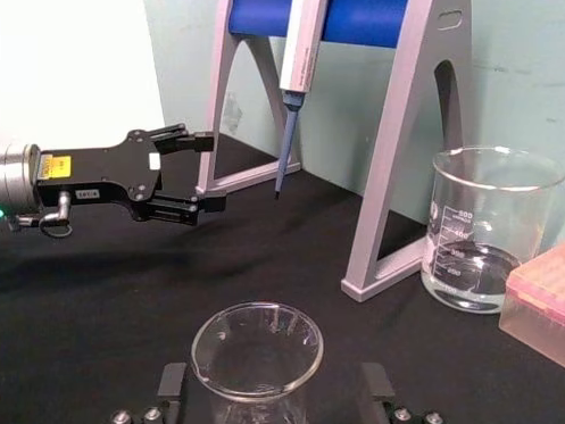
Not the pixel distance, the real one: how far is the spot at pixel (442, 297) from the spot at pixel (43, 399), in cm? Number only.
32.6

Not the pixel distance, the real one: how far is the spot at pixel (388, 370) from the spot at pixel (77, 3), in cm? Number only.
94.3

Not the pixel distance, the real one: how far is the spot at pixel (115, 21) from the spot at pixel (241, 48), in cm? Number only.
41.3

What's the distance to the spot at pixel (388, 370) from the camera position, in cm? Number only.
32.7

